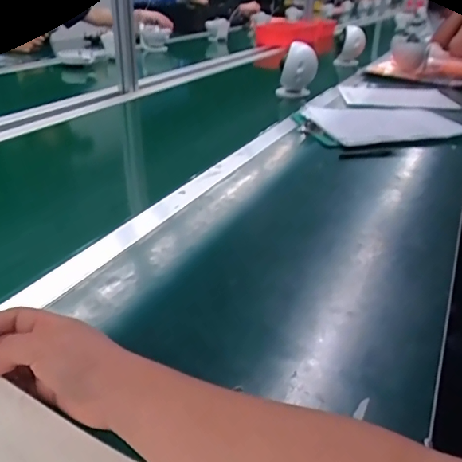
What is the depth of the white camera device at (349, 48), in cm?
166.0
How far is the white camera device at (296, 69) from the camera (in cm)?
123.2
